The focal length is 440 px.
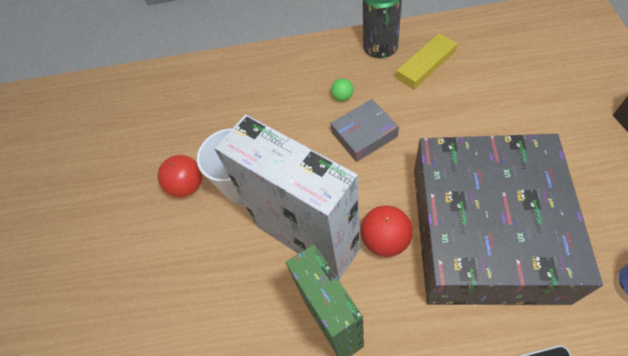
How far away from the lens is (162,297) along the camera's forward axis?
64.0 cm

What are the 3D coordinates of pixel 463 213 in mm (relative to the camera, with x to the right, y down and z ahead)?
(189, 45, 557)

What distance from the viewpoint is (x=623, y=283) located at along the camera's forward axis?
56.2 centimetres

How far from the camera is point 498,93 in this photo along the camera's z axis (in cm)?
75.7

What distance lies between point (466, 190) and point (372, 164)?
17.8 centimetres

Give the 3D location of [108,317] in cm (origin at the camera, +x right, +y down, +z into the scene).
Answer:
(-29.4, 20.0, 63.3)

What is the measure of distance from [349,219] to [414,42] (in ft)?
1.536

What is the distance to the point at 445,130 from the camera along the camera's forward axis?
73.0 cm

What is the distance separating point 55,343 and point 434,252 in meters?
0.537

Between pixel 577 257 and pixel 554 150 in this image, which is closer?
pixel 577 257

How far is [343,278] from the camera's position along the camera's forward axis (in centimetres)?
62.6

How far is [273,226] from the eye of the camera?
0.610m

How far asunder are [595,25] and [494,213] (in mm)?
504

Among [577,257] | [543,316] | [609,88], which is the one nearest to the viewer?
[577,257]

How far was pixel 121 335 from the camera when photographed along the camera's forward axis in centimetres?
61.8

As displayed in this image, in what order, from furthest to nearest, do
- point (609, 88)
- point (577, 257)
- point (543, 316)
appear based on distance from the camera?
point (609, 88)
point (543, 316)
point (577, 257)

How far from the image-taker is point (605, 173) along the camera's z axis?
0.664 meters

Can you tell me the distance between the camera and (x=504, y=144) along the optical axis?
600 millimetres

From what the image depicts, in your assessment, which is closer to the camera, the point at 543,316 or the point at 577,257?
the point at 577,257

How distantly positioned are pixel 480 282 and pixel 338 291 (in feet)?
0.609

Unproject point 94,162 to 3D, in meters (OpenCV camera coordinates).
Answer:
(-0.384, -0.027, 0.773)

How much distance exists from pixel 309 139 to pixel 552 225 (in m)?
0.386

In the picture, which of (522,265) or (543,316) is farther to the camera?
(543,316)
